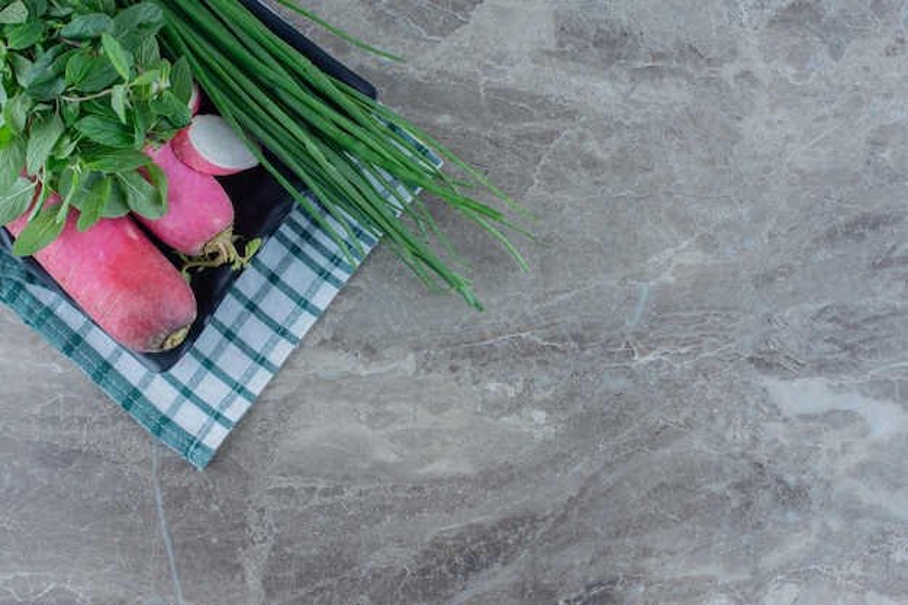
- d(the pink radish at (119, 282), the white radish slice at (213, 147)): 10 cm
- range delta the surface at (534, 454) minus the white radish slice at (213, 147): 14 cm
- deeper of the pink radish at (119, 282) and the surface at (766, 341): The surface at (766, 341)
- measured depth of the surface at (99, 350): 84 cm
